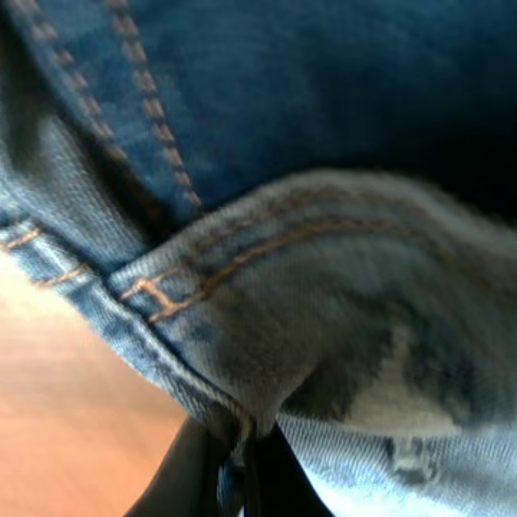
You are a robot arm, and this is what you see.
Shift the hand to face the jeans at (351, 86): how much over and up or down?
Needs 0.019 m to the right and 0.064 m up to point at the jeans at (351, 86).
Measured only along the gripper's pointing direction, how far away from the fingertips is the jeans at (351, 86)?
About 0.007 m along the axis.
